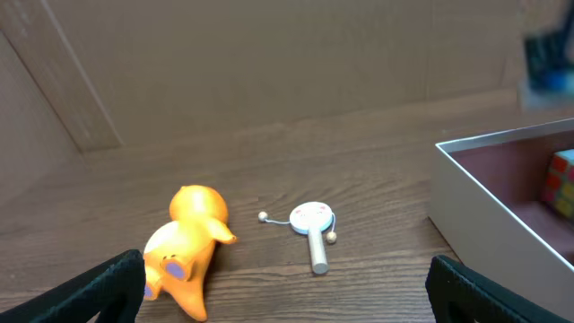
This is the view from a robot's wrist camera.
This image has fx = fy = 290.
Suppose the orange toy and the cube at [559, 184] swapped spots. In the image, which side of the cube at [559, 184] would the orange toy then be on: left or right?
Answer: right
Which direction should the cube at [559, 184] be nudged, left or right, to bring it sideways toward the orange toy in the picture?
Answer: left
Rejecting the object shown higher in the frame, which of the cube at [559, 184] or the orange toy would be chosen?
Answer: the orange toy
